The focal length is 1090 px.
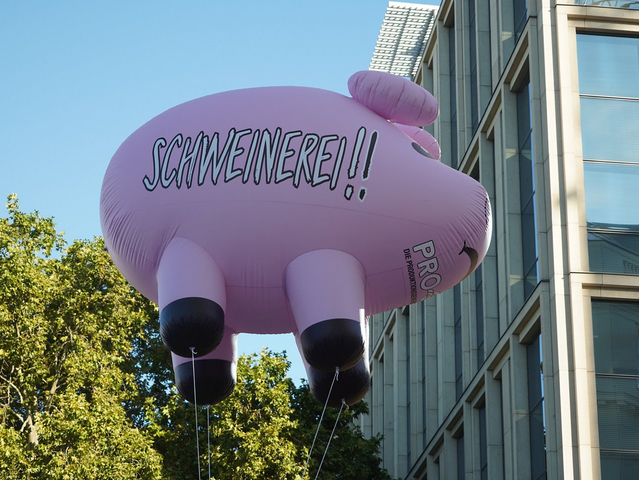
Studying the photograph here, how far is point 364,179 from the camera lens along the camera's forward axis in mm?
9710

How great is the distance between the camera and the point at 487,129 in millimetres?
28601

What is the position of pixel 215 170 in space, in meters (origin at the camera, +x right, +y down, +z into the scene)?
(-0.92, -0.61, 9.73)

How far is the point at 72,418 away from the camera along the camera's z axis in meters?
25.4

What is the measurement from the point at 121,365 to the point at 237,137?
23.4 metres

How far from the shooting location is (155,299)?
10.7 metres

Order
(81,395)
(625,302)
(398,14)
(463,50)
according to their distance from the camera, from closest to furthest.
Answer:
(625,302) < (81,395) < (463,50) < (398,14)

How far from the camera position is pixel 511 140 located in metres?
26.2

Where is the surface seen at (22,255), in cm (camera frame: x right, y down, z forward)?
(-755, 40, 2783)

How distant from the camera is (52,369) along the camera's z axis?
1110 inches

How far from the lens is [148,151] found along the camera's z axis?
10190 mm

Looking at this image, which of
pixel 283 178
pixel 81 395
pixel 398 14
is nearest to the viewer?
pixel 283 178

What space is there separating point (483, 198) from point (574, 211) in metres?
12.3

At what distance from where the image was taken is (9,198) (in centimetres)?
2969

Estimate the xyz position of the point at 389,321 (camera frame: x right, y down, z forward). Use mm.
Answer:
(2826, 3288, 44057)

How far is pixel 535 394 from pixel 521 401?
49 cm

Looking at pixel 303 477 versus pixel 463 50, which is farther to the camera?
pixel 463 50

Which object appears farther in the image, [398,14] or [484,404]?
[398,14]

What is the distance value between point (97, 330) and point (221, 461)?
5151 millimetres

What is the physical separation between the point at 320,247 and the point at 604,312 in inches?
524

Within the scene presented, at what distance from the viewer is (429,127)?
36.9 metres

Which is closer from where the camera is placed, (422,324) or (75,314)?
(75,314)

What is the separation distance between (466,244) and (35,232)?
70.7 feet
